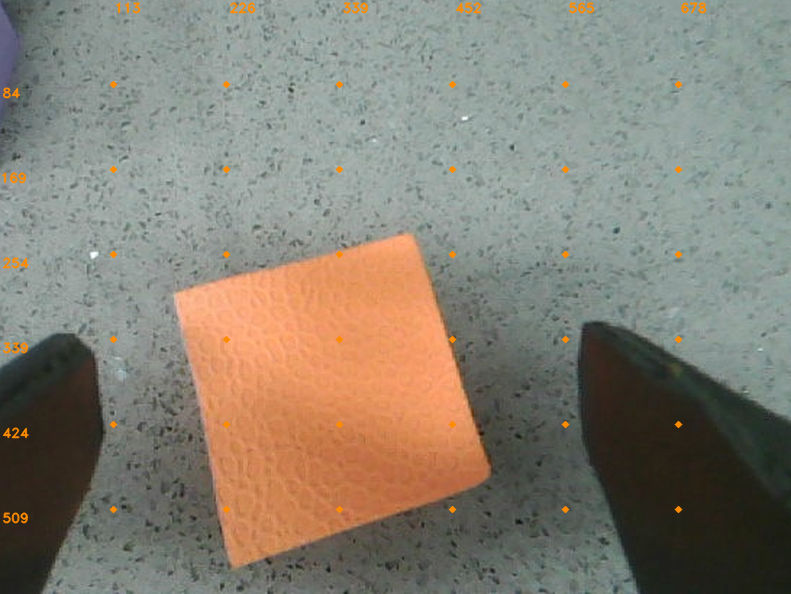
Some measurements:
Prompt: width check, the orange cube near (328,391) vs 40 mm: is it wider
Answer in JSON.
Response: {"answer": true}

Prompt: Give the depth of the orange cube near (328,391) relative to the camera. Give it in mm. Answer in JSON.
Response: {"answer_mm": 157}

